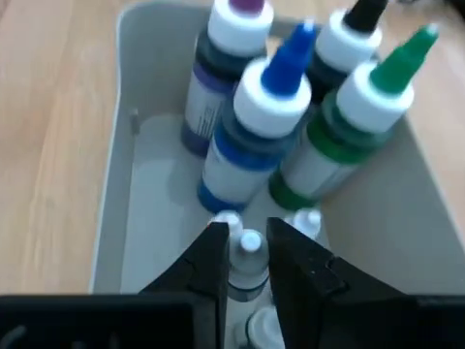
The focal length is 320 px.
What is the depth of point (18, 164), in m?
0.185
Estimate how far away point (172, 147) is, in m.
0.210
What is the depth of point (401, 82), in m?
0.120
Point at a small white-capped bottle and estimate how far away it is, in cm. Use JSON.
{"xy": [248, 272], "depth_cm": 9.8}
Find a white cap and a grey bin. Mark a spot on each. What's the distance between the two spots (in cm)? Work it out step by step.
White cap: pixel (269, 114), depth ≈ 11.5 cm
Grey bin: pixel (392, 233), depth ≈ 15.1 cm
Offset in the image plane ≈ 8.2 cm
Depth offset = 15.1 - 11.5 = 3.6 cm
Distance = sqrt(offset in the image plane^2 + depth offset^2) = sqrt(8.2^2 + 3.6^2) = 9.0 cm
